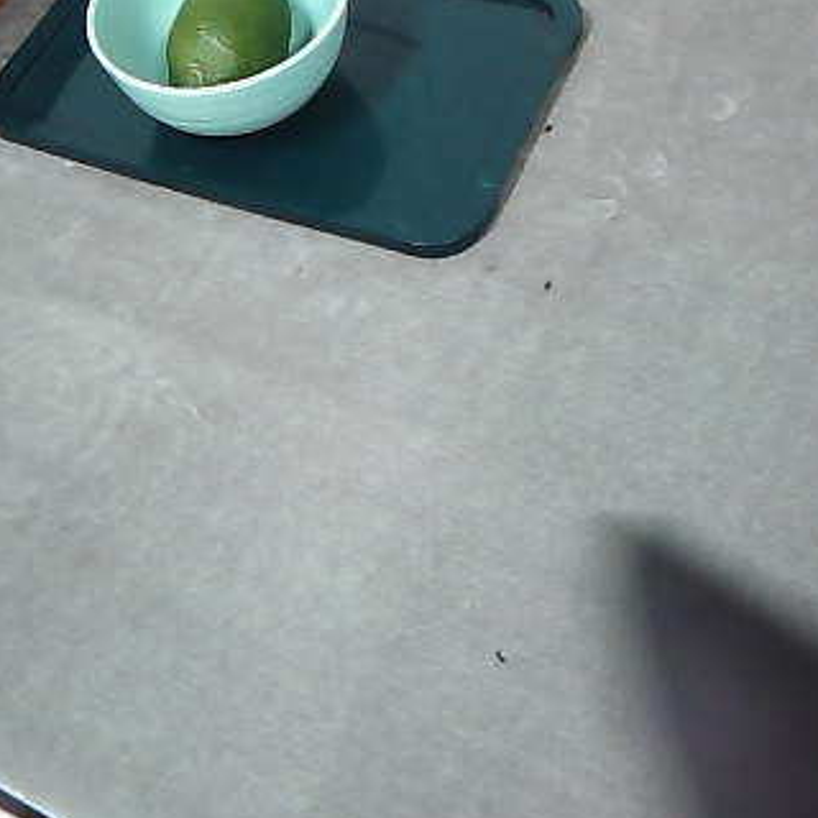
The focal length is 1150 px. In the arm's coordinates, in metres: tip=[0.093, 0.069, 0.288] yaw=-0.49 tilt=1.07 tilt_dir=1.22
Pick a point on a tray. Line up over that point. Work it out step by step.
Tray: pixel (443, 103)
Going straight down, the gripper lands: below the picture
Gap right in the picture ≈ 0.023 m
Gap up in the picture ≈ 0.337 m
Picture right, in the arm's axes = (cos(yaw), sin(yaw)) = (cos(-0.49), sin(-0.49)) = (0.882, -0.471)
Picture up, in the arm's axes = (-sin(yaw), cos(yaw)) = (0.471, 0.882)
Move = gap right × picture right + gap up × picture up = 0.023 × (0.882, -0.471) + 0.337 × (0.471, 0.882) = (0.179, 0.286) m
Goal = tip + move = (0.093, 0.069) + (0.179, 0.286) = (0.272, 0.355) m
Distance to move = √(0.179² + 0.286²) = 0.337 m
Lined up before the move (within 0.02 m)? 0.337 ≥ 0.02, so no
